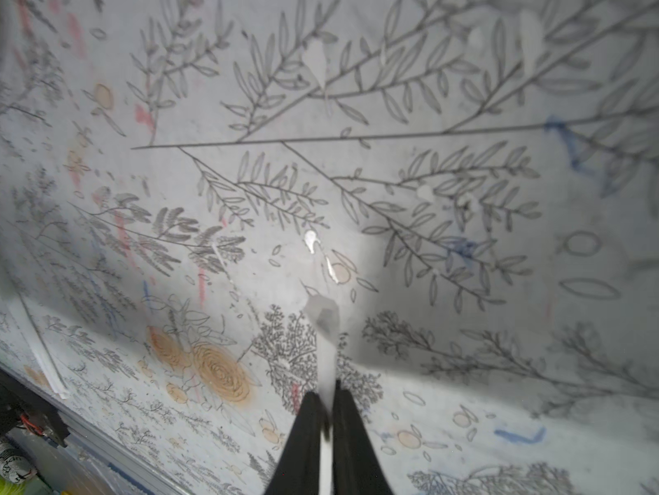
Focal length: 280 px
I need to know: is pixel (639,274) nearer the camera than pixel (181,258) is?
Yep
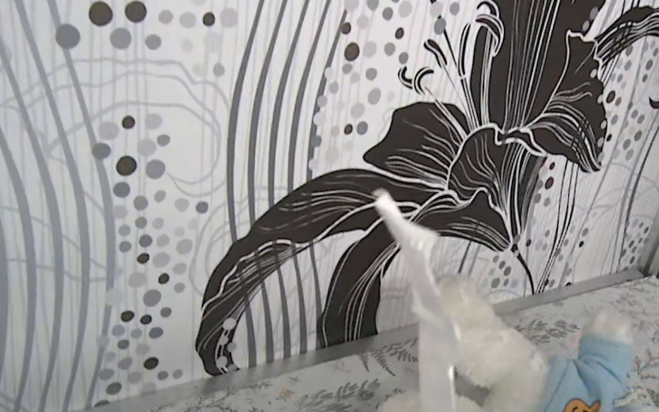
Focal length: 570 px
I need to know: is pixel (482,335) nearer the camera than pixel (609,80) is?
Yep
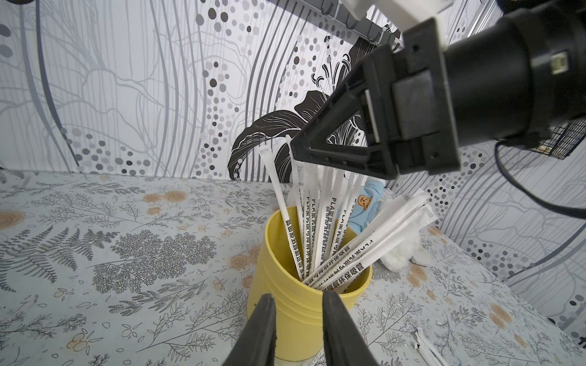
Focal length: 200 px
I need to know: is pixel (372,120) nearer the camera than pixel (304,270) is?
Yep
